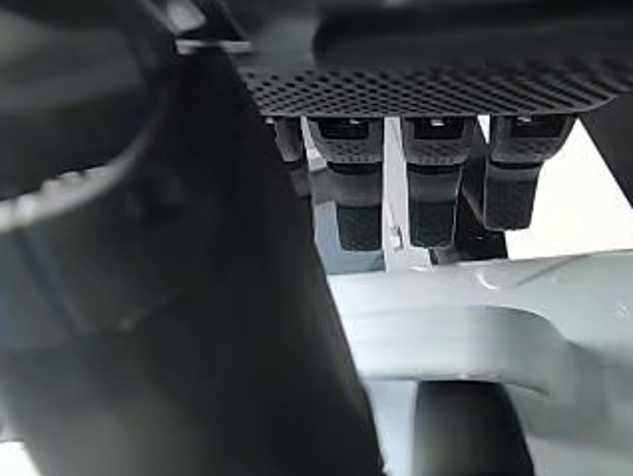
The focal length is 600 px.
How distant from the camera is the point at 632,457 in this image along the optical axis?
112 millimetres

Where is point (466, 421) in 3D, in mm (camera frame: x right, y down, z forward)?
(23, 28, 89)

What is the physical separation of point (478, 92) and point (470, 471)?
0.052 meters

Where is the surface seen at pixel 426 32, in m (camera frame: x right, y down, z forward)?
(0.010, -0.018, 0.055)

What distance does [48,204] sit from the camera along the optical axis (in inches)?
1.87

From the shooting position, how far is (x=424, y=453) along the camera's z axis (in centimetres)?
8.6

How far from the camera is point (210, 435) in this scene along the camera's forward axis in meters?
0.054

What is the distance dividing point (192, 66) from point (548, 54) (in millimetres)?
33

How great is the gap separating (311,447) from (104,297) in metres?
0.025

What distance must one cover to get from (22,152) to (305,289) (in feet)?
0.085

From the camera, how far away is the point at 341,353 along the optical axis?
0.208 ft

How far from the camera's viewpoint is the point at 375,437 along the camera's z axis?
6.7 centimetres

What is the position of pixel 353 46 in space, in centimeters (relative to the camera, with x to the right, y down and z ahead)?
(0.4, -1.8, 5.9)

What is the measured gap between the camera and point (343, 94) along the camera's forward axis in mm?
80

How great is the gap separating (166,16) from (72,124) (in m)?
0.012

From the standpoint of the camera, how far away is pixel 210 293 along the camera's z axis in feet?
0.170

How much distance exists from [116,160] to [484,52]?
1.36 inches

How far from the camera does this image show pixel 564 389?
0.107m
